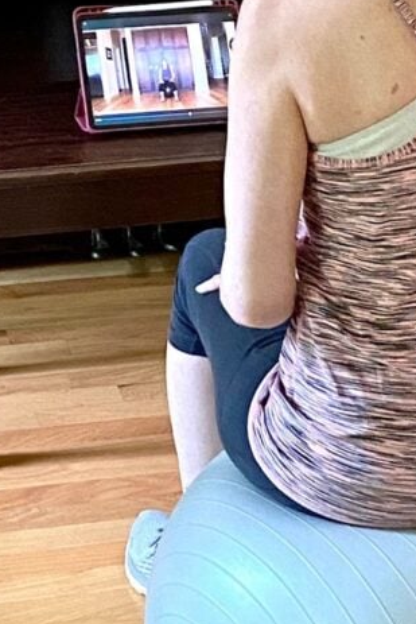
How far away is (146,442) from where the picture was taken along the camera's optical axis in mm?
2529

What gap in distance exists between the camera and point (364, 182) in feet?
4.83

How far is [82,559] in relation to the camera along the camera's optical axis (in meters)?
2.24

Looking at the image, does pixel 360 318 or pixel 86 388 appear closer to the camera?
pixel 360 318

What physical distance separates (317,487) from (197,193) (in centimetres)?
86

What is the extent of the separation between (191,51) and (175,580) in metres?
1.04

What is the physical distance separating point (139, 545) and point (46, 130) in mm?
633

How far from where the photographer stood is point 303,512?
65.2 inches

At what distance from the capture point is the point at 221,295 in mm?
1648

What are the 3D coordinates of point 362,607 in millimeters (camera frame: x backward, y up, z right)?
(-1555, -270, 141)

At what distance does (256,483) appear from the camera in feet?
5.61

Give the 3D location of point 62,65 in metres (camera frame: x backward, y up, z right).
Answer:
(-2.97, 0.44, -0.26)

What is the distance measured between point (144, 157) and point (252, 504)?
80 cm

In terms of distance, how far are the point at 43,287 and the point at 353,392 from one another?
151 centimetres

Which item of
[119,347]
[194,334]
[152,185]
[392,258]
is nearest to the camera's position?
[392,258]

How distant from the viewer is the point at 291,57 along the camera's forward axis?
143 centimetres

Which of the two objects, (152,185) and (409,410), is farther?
(152,185)

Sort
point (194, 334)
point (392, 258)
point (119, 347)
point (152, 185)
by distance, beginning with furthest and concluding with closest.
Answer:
point (119, 347) > point (152, 185) > point (194, 334) > point (392, 258)

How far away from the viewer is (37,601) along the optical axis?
2.15 m

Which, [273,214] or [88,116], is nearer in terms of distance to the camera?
[273,214]

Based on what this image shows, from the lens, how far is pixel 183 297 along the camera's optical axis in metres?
1.93

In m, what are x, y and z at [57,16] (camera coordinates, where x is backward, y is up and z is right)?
(-2.93, 0.52, -0.26)

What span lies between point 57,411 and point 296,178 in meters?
1.19
